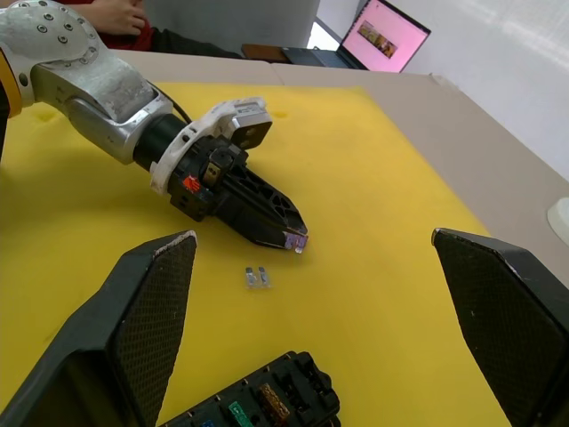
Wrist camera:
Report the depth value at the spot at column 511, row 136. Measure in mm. About 591mm.
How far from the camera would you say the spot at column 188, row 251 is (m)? About 0.094m.
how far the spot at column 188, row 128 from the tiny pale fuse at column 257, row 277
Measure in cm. About 12.0cm.
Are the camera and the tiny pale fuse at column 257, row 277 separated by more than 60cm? No.
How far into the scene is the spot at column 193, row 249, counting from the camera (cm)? About 9.8cm.
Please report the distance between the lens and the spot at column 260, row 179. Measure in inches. About 10.5in.
